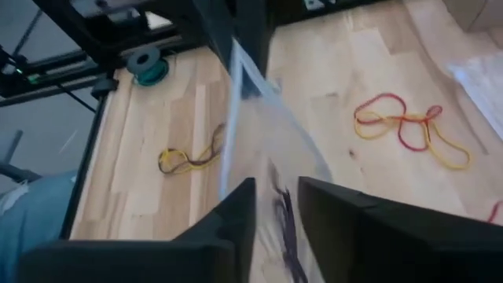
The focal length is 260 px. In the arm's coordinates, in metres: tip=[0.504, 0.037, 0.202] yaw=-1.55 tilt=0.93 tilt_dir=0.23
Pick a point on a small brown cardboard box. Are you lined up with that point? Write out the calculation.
Small brown cardboard box: pixel (477, 14)
Spot straight below the gripper: (311, 252)
Gap right in the image ≈ 0.253 m
Gap up in the image ≈ 0.282 m
Image right, in the arm's axes = (cos(yaw), sin(yaw)) = (cos(-1.55), sin(-1.55)) = (0.021, -1.000)
Image up, in the arm's axes = (-sin(yaw), cos(yaw)) = (1.000, 0.021)
Move = gap right × image right + gap up × image up = 0.253 × (0.021, -1.000) + 0.282 × (1.000, 0.021) = (0.287, -0.247) m
Goal = tip + move = (0.504, 0.037) + (0.287, -0.247) = (0.791, -0.210) m
Distance to move = √(0.287² + (-0.247)²) = 0.379 m
Lined up (within 0.02 m)? 0.379 ≥ 0.02, so no
